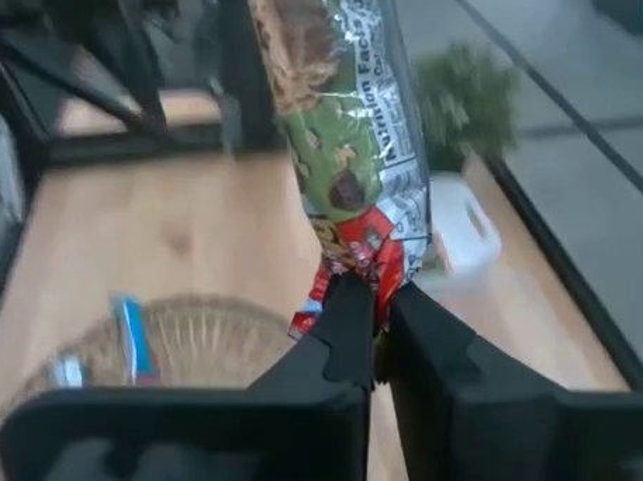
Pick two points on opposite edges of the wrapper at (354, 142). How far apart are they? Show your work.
Real size ≈ 2.9 cm
Endpoints: (292, 152), (420, 133)
Size in the image = √((420 − 292)² + (152 − 133)²) = 129 px
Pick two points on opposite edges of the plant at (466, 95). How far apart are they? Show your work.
Real size ≈ 13.5 cm
Endpoints: (464, 43), (470, 149)
Size in the image = √((470 − 464)² + (149 − 43)²) = 106 px
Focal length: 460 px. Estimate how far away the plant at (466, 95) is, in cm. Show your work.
Distance from the camera = focal length × real size ÷ size in the image = 460 × 13.5 ÷ 106 = 58.6 cm
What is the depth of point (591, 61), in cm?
286.6
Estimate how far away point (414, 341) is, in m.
0.074
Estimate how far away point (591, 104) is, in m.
2.523
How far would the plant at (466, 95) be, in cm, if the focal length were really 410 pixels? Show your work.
Distance from the camera = focal length × real size ÷ size in the image = 410 × 13.5 ÷ 106 = 52.2 cm
